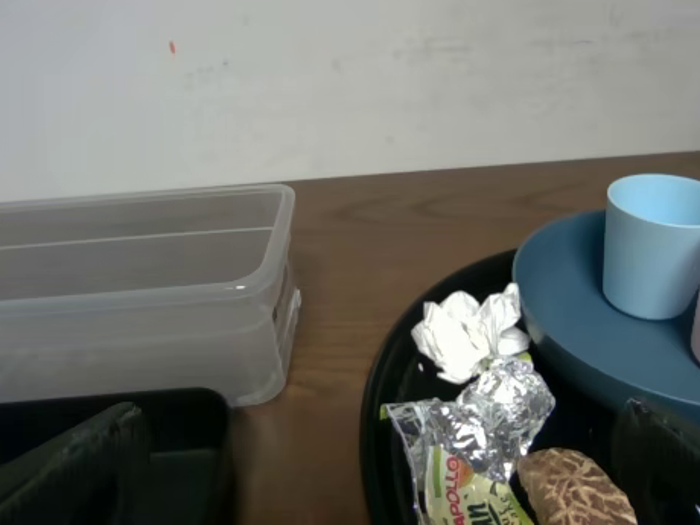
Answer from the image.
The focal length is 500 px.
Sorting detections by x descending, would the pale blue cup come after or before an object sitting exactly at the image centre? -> before
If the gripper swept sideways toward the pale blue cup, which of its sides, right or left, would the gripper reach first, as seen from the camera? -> left
